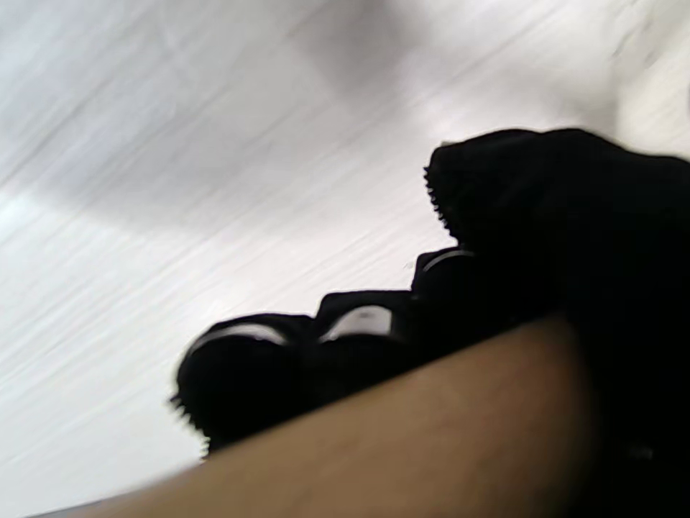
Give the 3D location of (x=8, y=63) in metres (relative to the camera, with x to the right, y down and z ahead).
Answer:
(-0.072, -0.042, 0.092)

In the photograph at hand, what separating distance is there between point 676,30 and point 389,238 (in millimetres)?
129

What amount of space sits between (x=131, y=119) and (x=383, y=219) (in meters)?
0.10

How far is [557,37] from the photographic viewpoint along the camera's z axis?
0.11 m

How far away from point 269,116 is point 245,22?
2.7 cm

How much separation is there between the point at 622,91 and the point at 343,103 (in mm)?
108

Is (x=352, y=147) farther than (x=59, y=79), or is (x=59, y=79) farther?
(x=352, y=147)

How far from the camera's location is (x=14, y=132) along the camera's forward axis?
0.10m

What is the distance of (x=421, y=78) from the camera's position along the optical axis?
4.58 inches

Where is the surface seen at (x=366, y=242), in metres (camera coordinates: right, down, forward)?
(0.011, -0.007, 0.180)

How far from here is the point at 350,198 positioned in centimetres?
15.4

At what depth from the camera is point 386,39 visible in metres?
0.10

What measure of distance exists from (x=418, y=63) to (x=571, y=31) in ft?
0.16

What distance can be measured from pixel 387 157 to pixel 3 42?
0.10 meters

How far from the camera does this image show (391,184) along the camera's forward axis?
15.2cm

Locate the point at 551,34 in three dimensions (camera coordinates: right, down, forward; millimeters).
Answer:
(63, -68, 112)

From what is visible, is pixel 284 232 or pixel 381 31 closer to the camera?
pixel 381 31

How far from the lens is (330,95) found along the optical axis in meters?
0.12

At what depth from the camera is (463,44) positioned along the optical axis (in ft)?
0.36

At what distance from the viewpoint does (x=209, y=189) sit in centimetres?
13.7

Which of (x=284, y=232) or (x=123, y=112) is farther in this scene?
(x=284, y=232)
